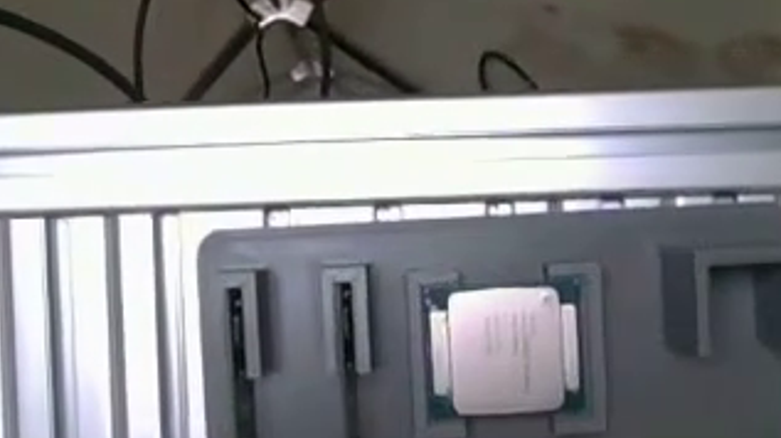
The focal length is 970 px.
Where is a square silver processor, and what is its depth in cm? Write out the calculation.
Pixel: (503, 343)
Edge pixels: (429, 354), (577, 348)
Apparent span = √((577 − 429)² + (354 − 348)²) = 148 px
Physical span ≈ 5.0 cm
Distance = focal length × physical span / apparent span = 970 × 5.0 / 148 = 32.8 cm
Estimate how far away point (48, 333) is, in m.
0.349
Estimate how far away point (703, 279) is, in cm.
29.9
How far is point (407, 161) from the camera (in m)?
0.345
